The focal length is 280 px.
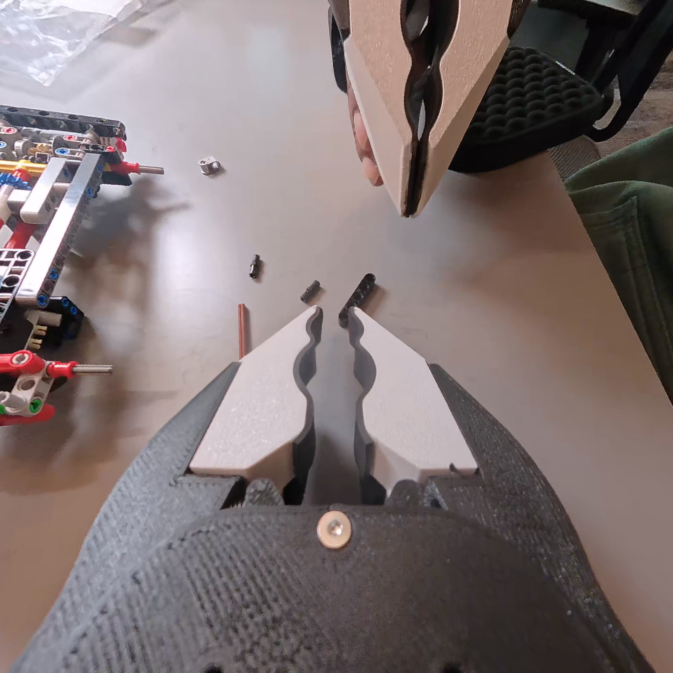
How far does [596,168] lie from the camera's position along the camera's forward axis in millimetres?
270

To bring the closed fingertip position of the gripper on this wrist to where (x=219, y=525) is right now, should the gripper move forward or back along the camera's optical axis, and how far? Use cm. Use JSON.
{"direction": "back", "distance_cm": 10.2}

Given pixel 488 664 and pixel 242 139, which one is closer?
pixel 488 664

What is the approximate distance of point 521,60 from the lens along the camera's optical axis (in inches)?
10.53

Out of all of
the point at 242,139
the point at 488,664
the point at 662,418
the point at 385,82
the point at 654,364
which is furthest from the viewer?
the point at 242,139

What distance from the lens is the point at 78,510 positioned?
0.440 feet

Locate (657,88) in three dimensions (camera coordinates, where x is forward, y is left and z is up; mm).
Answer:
(1640, -1864, 1440)

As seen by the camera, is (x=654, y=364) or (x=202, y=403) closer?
(x=202, y=403)

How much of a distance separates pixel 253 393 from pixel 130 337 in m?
0.13

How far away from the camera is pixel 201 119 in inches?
10.24

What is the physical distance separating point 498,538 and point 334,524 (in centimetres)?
2.9

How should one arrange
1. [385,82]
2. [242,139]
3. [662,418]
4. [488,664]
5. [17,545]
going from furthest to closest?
[242,139] > [662,418] > [17,545] > [385,82] > [488,664]

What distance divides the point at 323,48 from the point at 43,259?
1.170ft

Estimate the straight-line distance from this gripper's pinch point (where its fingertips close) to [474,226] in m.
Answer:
0.14

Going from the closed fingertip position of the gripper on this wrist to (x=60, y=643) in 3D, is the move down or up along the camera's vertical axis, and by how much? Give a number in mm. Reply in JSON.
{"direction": "down", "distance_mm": 59}

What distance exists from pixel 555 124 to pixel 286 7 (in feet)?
1.18

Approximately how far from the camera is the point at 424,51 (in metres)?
0.14

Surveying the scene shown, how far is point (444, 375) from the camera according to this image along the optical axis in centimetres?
9.1

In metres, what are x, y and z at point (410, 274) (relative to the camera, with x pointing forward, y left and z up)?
(0.191, -0.050, 0.042)

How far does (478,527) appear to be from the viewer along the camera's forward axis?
51 mm

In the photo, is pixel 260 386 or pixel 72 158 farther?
pixel 72 158

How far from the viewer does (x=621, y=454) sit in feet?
0.48

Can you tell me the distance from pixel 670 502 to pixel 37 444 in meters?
0.32

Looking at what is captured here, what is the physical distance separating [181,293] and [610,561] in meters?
0.27

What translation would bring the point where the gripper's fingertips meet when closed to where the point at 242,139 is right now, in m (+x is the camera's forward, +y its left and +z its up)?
(0.097, 0.083, 0.160)

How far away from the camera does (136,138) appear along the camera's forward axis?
0.25m

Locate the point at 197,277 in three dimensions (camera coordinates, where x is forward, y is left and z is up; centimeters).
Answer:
(18.9, 9.3, 3.9)
